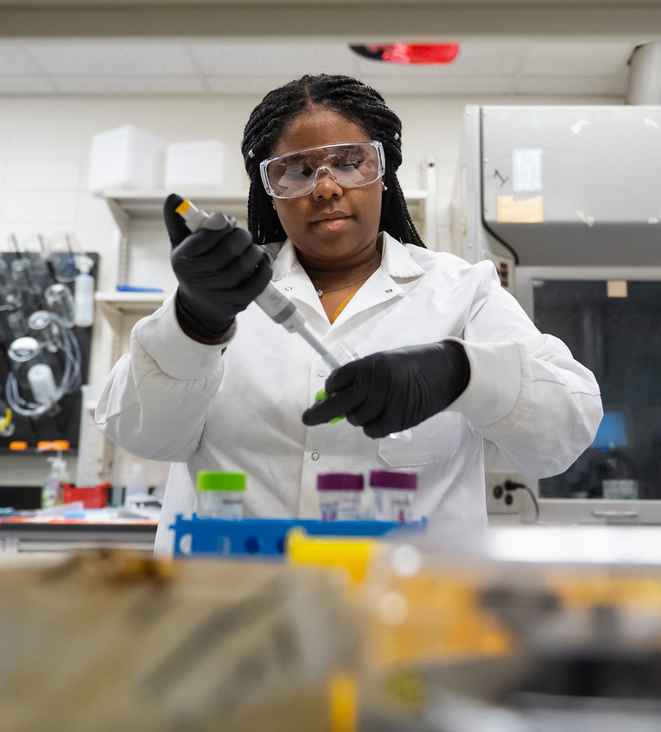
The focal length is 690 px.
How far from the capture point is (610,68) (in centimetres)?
334

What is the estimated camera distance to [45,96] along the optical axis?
145 inches

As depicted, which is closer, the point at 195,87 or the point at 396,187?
the point at 396,187

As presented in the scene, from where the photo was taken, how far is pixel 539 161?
7.47 feet

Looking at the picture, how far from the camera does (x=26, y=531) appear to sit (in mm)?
2279

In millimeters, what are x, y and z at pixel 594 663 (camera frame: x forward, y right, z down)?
(262, 101, 114)

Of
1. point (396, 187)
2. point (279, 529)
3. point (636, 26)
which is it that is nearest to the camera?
point (636, 26)

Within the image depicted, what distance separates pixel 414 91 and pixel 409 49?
2.18 m

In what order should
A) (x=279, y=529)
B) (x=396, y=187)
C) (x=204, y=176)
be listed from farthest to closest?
(x=204, y=176)
(x=396, y=187)
(x=279, y=529)

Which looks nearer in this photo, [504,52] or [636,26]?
[636,26]

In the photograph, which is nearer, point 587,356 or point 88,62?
point 587,356

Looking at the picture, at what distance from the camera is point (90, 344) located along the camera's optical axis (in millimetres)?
3393

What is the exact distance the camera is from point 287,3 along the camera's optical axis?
1.34 ft

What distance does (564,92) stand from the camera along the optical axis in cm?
358

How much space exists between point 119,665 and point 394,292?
3.16 feet

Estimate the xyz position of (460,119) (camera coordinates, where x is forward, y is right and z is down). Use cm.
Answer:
(355, 67, -128)

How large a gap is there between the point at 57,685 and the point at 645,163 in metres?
2.47

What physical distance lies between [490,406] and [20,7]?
0.60 m

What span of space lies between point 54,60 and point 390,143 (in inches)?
112

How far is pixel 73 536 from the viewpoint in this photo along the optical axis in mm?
2299

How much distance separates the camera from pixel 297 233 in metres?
1.16

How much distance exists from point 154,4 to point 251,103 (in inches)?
137

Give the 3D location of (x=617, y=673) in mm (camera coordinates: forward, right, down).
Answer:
(261, 109, 117)
